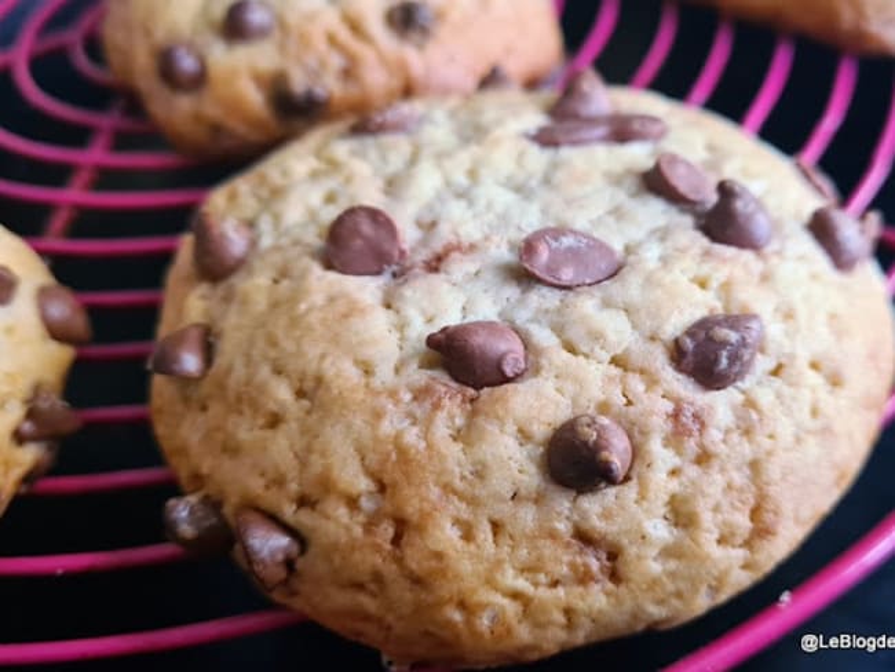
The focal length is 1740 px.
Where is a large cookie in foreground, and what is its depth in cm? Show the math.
Position in the image: (517, 369)
Edges: (153, 408), (891, 331)
Apparent size = √((891 − 153)² + (408 − 331)²) = 742 px
Actual size ≈ 7.8 cm
Distance from the camera = focal length × actual size ÷ apparent size = 1740 × 7.8 ÷ 742 = 18.3 cm
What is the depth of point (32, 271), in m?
0.20
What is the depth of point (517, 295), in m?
0.19
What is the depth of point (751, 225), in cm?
19.0
